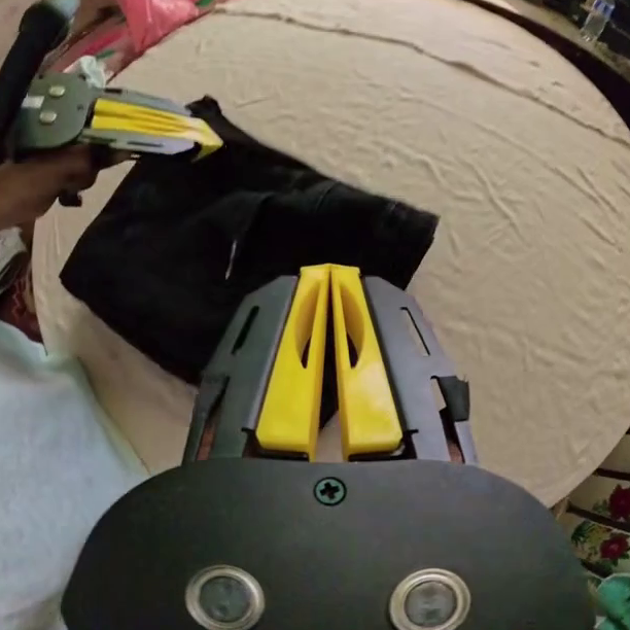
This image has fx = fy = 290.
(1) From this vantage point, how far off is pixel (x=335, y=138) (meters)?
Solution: 0.377 meters
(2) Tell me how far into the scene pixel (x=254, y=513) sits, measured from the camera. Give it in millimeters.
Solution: 47 millimeters
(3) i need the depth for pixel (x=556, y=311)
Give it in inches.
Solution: 11.8 inches
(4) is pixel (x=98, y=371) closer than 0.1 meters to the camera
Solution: no
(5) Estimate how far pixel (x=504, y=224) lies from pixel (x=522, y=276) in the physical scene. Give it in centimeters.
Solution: 7.7 centimeters
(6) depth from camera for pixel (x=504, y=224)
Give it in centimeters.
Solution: 33.0 centimeters
